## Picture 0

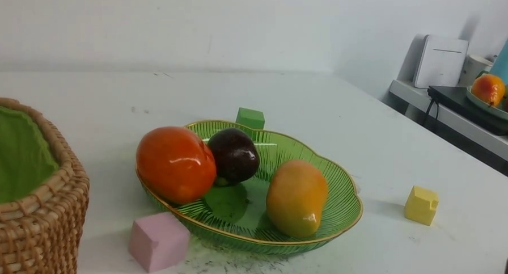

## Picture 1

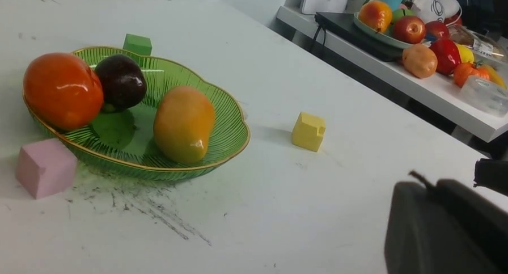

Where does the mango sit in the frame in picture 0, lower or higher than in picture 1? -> Lower
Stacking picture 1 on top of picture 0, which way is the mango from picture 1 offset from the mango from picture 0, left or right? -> Left
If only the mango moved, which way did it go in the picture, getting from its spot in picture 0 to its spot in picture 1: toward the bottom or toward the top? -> Toward the top
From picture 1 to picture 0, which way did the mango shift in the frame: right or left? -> Right
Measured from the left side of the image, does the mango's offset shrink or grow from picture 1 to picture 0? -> Grow
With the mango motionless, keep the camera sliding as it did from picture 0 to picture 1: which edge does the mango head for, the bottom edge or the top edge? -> The top edge
